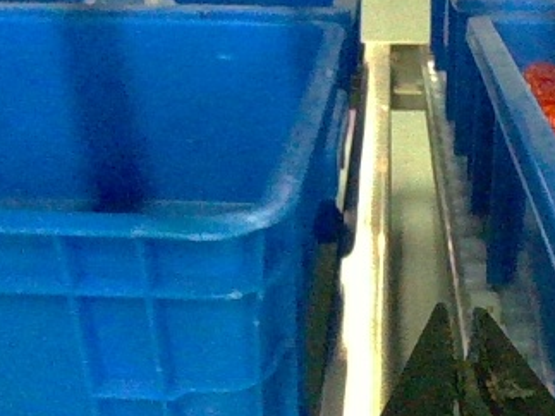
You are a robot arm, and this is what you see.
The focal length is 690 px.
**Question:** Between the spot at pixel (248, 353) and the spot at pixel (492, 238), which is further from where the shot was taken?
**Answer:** the spot at pixel (492, 238)

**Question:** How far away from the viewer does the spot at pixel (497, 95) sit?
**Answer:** 37.6 centimeters

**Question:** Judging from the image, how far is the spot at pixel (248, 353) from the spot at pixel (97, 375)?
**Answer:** 6.0 centimeters

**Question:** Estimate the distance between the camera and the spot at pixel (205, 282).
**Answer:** 25.9 centimeters

